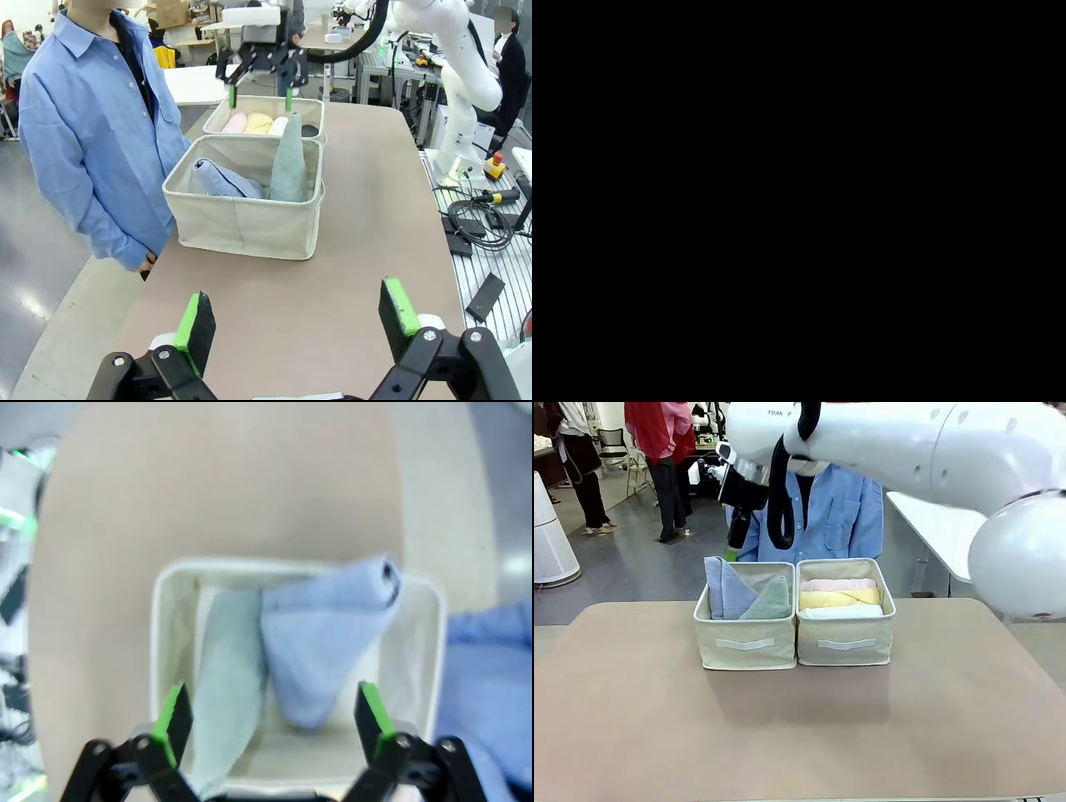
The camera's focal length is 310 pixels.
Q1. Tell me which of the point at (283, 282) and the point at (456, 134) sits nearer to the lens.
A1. The nearer one is the point at (283, 282).

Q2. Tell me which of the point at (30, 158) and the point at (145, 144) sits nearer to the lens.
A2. The nearer one is the point at (30, 158).

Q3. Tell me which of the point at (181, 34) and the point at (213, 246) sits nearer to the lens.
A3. The nearer one is the point at (213, 246).

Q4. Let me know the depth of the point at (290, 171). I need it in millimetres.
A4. It's roughly 594 mm from the lens.

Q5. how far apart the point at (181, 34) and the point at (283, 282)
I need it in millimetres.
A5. Roughly 4606 mm.

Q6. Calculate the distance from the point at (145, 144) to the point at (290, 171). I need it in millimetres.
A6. About 374 mm.

